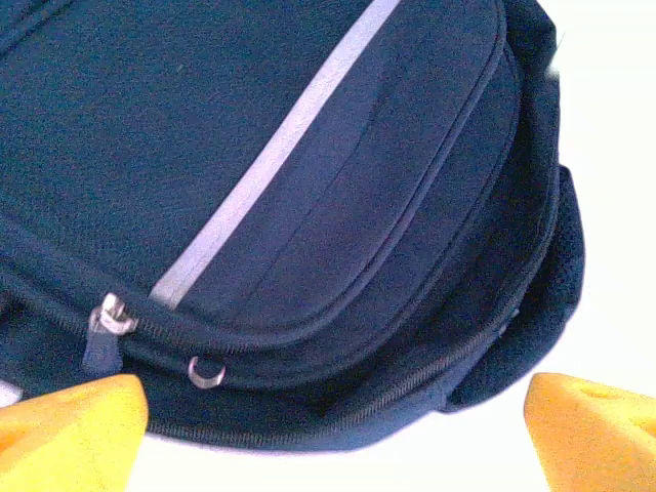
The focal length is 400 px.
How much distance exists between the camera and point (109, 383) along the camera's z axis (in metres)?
0.086

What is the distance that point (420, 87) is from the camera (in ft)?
0.589

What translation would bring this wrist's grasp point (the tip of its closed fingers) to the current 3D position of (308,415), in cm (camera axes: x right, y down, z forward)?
(-1.0, 3.1, 6.2)

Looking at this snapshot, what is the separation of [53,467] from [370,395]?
11.1 cm

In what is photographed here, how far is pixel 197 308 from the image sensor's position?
0.438ft

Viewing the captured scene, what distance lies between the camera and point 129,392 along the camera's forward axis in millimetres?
88

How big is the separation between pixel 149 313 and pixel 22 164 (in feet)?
0.221

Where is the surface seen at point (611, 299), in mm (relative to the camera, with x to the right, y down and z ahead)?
(184, 35, 259)

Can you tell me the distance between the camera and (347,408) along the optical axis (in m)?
0.154

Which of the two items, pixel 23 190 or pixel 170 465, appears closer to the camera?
pixel 23 190

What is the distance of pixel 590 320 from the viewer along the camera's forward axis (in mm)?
254

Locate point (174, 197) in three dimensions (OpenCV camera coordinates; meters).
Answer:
(-0.055, -0.017, 0.143)

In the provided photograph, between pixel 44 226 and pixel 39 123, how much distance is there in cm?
4.0

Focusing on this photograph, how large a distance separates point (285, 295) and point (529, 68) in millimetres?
196

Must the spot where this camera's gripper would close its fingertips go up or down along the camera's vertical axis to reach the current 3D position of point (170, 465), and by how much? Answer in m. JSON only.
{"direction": "down", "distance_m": 0.079}

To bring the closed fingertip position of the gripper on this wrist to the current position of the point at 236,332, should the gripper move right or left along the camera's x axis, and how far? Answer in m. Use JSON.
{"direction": "left", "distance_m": 0.033}

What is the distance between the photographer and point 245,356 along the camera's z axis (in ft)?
0.501

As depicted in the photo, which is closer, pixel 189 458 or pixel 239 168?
pixel 239 168

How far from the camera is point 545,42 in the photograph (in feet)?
0.748

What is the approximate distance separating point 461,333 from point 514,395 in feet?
0.325

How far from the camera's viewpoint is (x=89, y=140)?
143 mm

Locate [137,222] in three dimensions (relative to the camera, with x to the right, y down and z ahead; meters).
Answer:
(-0.065, -0.008, 0.138)

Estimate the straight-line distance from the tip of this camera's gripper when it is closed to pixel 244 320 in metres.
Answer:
0.054

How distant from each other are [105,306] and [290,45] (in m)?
0.127

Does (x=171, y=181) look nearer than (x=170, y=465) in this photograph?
Yes
